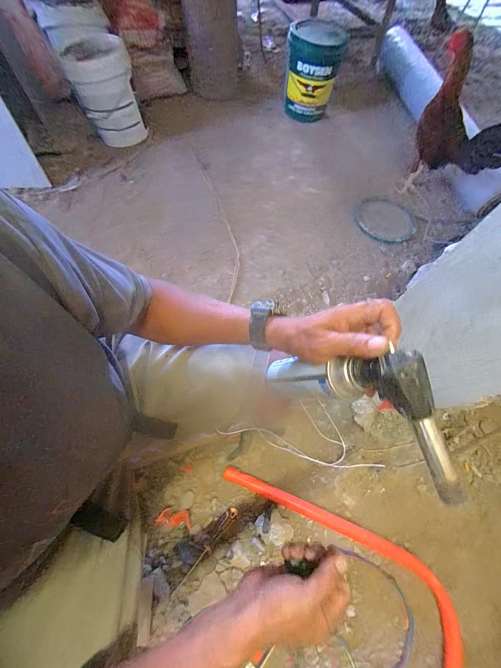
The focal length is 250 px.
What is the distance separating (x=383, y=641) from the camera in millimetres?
571

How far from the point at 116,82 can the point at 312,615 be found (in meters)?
1.805

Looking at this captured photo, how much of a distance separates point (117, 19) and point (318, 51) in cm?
120.3

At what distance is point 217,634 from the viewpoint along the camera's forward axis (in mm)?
257

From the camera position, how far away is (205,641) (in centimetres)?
25.5

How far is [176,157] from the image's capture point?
1346 millimetres

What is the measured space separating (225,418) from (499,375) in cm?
61.2

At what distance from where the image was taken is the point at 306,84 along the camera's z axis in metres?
1.354

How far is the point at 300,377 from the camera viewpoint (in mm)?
338

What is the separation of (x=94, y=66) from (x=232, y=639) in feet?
5.919

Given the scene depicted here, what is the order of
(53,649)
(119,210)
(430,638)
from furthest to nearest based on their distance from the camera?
(119,210) → (430,638) → (53,649)

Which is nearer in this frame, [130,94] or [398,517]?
[398,517]

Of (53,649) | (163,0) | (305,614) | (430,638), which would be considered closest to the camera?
(305,614)

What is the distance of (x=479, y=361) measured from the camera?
418mm

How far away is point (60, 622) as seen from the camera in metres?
0.304

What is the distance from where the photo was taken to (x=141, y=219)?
1.156m

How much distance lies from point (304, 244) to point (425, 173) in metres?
0.764

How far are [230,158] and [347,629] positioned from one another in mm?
1870

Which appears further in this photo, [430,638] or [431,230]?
[431,230]

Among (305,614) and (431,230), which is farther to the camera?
(431,230)

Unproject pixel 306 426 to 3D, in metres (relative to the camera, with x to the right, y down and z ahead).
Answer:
(0.161, 0.269, 0.717)

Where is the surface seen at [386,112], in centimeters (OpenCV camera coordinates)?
(77.4, -125.4, 143.0)

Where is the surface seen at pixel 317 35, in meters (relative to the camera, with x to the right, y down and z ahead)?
(0.325, -1.446, 1.237)
